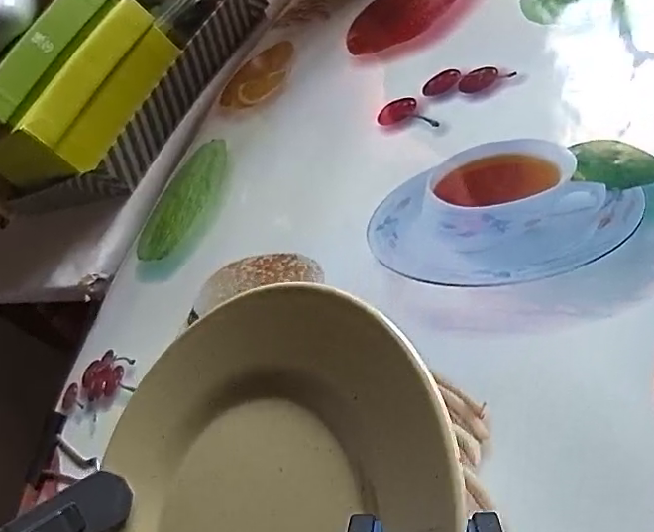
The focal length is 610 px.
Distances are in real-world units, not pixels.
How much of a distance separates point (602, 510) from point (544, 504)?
0.054 feet

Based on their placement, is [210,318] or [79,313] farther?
[79,313]

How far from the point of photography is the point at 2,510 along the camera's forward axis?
930 mm

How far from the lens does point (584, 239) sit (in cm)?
18.1

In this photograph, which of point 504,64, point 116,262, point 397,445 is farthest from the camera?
point 116,262

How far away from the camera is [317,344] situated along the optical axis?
0.525ft

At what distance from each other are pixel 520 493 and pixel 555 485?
0.033ft

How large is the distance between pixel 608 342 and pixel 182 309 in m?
0.218

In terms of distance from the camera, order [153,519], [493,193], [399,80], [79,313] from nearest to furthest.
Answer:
1. [153,519]
2. [493,193]
3. [399,80]
4. [79,313]

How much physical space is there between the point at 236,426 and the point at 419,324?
7.1 cm

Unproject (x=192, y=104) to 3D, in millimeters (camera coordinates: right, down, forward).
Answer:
(-115, -138, 496)

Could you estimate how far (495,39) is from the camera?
27.5 cm

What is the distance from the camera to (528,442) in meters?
0.156

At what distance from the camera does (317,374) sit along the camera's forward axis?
0.158 meters

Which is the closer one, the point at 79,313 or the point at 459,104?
the point at 459,104

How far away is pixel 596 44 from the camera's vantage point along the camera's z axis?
232 millimetres

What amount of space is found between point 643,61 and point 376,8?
0.210 m

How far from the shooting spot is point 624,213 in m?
0.177

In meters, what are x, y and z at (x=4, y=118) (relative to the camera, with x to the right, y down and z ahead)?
(-0.274, -0.134, 0.456)

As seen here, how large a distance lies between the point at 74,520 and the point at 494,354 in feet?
0.462

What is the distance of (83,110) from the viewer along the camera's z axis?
18.45 inches

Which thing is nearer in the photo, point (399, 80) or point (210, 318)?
point (210, 318)

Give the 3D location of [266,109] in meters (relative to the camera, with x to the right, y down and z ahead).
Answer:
(-0.040, -0.100, 0.378)
